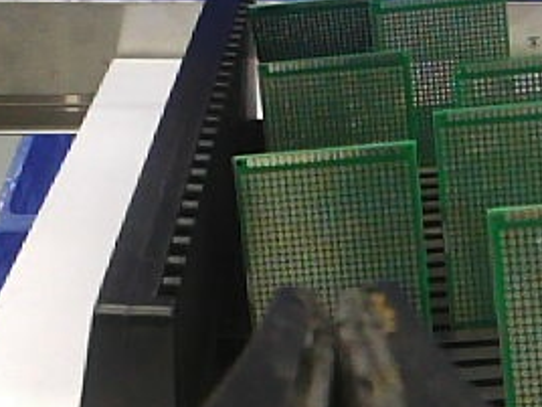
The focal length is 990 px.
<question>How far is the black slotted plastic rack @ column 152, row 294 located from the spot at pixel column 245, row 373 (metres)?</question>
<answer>0.164</answer>
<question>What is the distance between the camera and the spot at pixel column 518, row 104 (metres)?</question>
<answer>0.331</answer>
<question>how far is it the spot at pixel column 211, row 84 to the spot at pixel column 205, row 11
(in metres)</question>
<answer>0.075</answer>
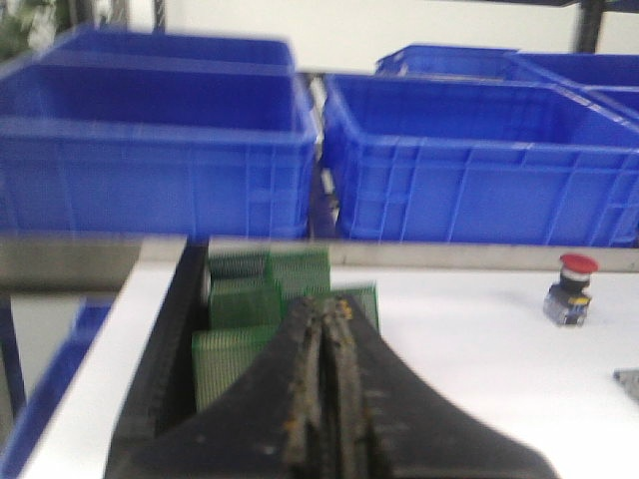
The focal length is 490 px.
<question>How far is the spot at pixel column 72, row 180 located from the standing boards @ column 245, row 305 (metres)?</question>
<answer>0.291</answer>
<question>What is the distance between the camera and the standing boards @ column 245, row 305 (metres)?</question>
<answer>0.399</answer>
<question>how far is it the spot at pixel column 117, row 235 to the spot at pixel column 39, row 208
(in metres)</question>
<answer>0.088</answer>
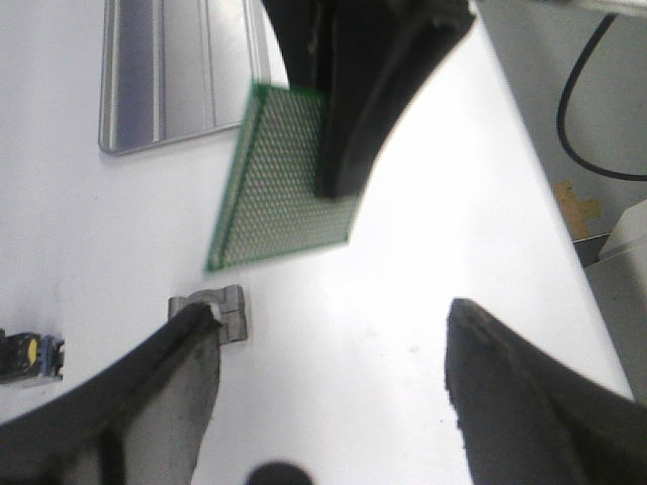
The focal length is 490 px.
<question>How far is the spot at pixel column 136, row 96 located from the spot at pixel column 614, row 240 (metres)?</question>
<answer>0.784</answer>
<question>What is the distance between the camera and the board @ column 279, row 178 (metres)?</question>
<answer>0.145</answer>
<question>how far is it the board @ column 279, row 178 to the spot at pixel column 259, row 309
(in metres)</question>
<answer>0.211</answer>
